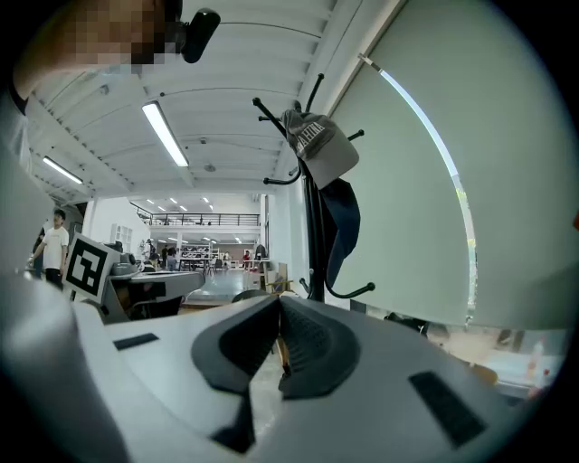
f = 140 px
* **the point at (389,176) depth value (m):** 0.7
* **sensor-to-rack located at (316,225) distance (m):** 0.3
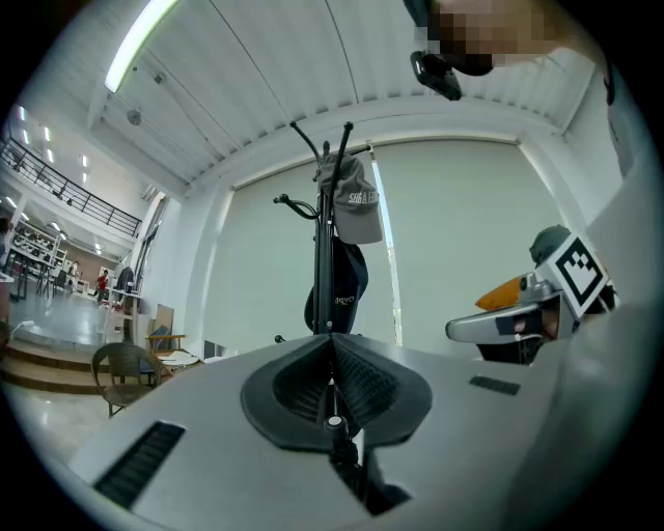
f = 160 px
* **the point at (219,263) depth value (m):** 1.4
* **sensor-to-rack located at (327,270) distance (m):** 0.4
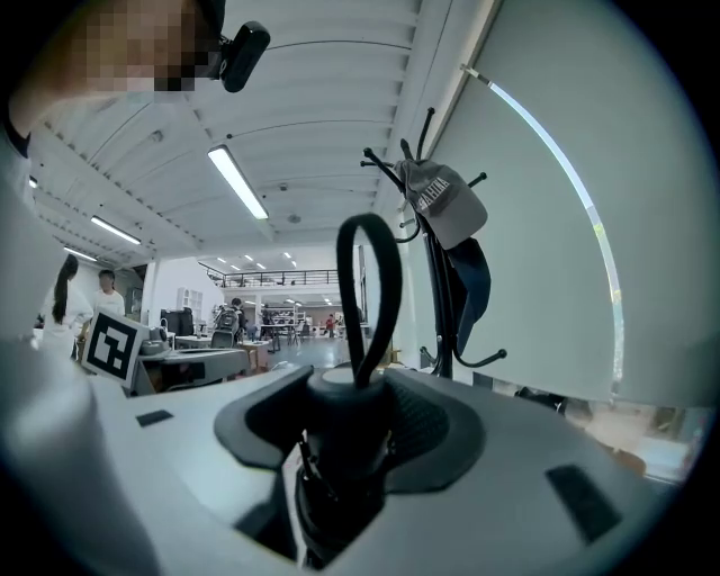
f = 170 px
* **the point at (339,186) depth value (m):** 2.1
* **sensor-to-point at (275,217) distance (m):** 2.6
